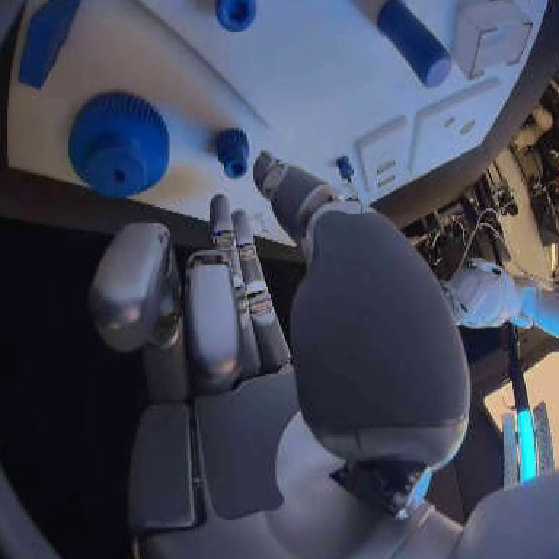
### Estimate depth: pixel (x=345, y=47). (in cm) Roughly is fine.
7 cm

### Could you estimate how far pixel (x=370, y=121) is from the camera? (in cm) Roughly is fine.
13 cm

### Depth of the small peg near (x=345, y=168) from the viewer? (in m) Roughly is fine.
0.17 m

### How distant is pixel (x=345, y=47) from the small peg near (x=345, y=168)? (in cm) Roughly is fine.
11 cm

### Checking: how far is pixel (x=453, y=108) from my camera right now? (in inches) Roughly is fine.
4 in

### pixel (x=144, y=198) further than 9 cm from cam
yes

